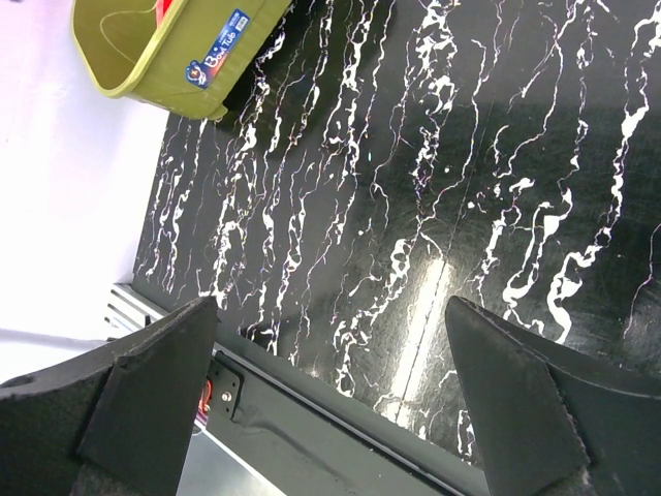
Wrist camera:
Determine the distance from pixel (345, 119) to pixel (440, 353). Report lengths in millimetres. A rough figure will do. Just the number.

314

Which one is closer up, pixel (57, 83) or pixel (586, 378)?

pixel (586, 378)

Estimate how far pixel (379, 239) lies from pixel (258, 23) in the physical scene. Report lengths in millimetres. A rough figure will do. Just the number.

353

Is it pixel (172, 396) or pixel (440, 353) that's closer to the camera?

pixel (172, 396)

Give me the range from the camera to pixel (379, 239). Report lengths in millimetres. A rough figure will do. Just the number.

485

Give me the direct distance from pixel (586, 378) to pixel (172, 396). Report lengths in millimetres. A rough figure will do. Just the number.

98

